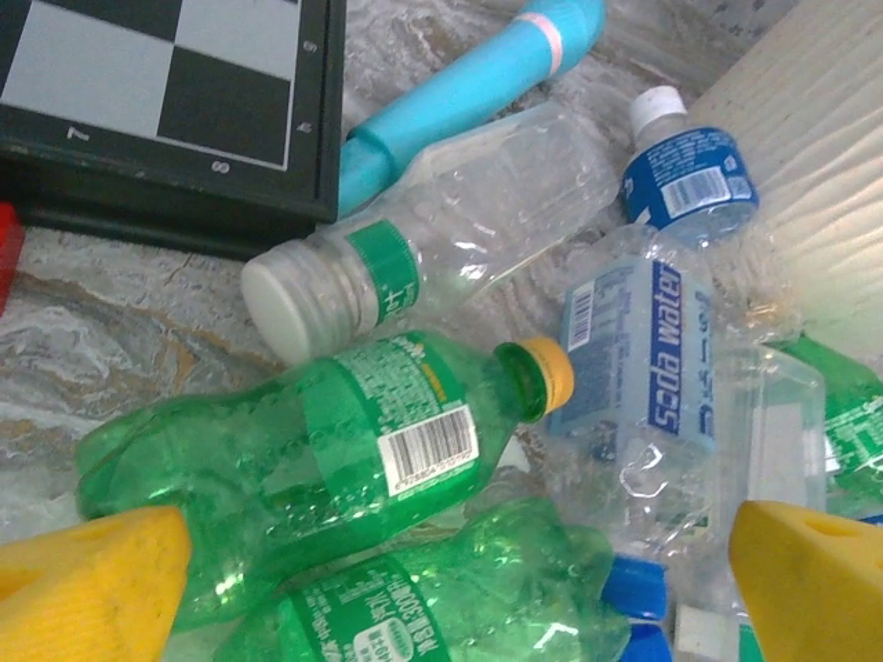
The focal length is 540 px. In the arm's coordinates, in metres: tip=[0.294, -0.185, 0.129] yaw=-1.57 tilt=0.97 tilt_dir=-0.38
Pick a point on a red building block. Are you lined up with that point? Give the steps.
Red building block: pixel (10, 228)
Where the gripper would land if lowered straight down: (344, 548)
Offset right in the image ~ -0.104 m
Offset up in the image ~ 0.090 m
Image right, in the arm's axes = (cos(yaw), sin(yaw)) = (cos(-1.57), sin(-1.57)) = (0.001, -1.000)
Image up, in the arm's axes = (-sin(yaw), cos(yaw)) = (1.000, 0.001)
Move = offset right * image right + offset up * image up = -0.104 * (0.001, -1.000) + 0.090 * (1.000, 0.001) = (0.090, 0.104) m
New position = tip + move = (0.294, -0.185) + (0.090, 0.104) = (0.384, -0.081) m
Length of the move = sqrt(0.090**2 + 0.104**2) = 0.138 m
Lined up (within 0.02 m)? 0.138 >= 0.02, so no
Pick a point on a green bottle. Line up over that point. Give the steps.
Green bottle: pixel (293, 475)
Where the gripper would land if lowered straight down: (344, 548)
Offset right in the image ~ -0.017 m
Offset up in the image ~ 0.017 m
Image right, in the arm's axes = (cos(yaw), sin(yaw)) = (cos(-1.57), sin(-1.57)) = (0.001, -1.000)
Image up, in the arm's axes = (-sin(yaw), cos(yaw)) = (1.000, 0.001)
Move = offset right * image right + offset up * image up = -0.017 * (0.001, -1.000) + 0.017 * (1.000, 0.001) = (0.017, 0.017) m
New position = tip + move = (0.294, -0.185) + (0.017, 0.017) = (0.311, -0.168) m
Length of the move = sqrt(0.017**2 + 0.017**2) = 0.024 m
Lined up already (within 0.02 m)? 0.024 >= 0.02, so no
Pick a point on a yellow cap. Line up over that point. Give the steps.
Yellow cap: pixel (547, 352)
Where the gripper would land if lowered straight down: (344, 548)
Offset right in the image ~ 0.074 m
Offset up in the image ~ 0.072 m
Image right, in the arm's axes = (cos(yaw), sin(yaw)) = (cos(-1.57), sin(-1.57)) = (0.001, -1.000)
Image up, in the arm's axes = (-sin(yaw), cos(yaw)) = (1.000, 0.001)
Move = offset right * image right + offset up * image up = 0.074 * (0.001, -1.000) + 0.072 * (1.000, 0.001) = (0.072, -0.074) m
New position = tip + move = (0.294, -0.185) + (0.072, -0.074) = (0.366, -0.259) m
Length of the move = sqrt(0.072**2 + (-0.074)**2) = 0.103 m
Lined up already (within 0.02 m)? 0.103 >= 0.02, so no
